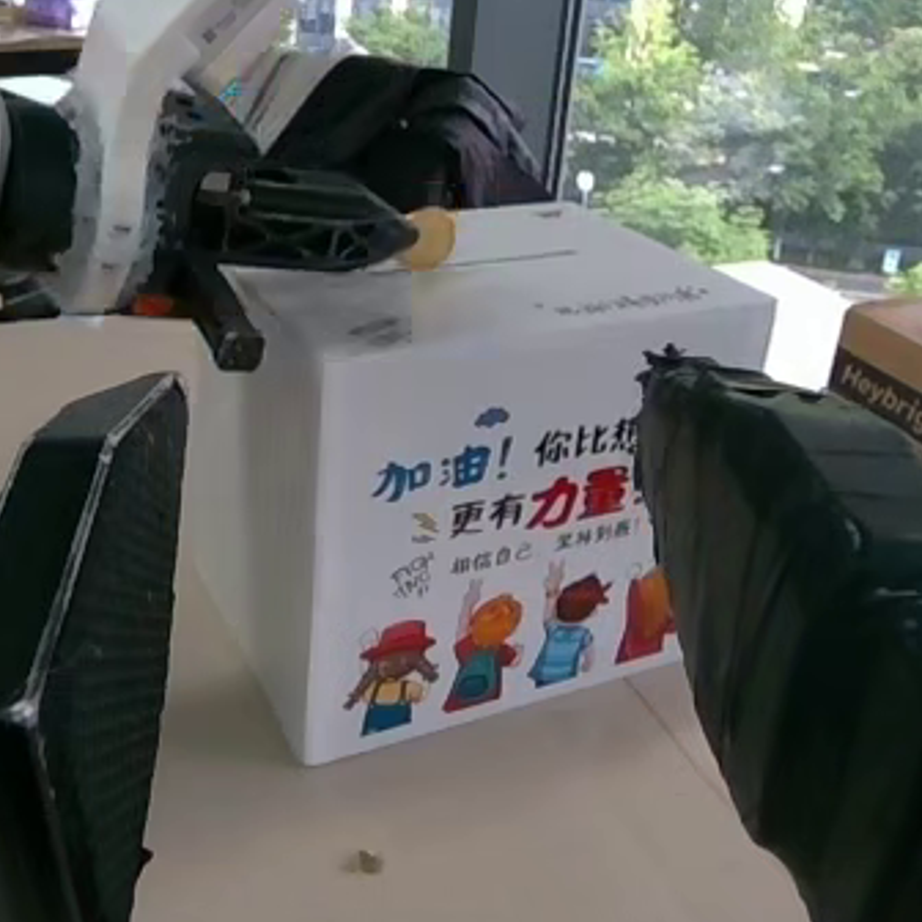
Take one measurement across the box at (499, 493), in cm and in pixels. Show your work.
Real size ~ 15.0 cm
Edge pixels: (441, 269), (553, 696)
Apparent size = sqrt((553 - 441)**2 + (696 - 269)**2) = 441 px
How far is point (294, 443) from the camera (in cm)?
30.3
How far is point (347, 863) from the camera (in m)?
0.304
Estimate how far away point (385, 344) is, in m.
0.289
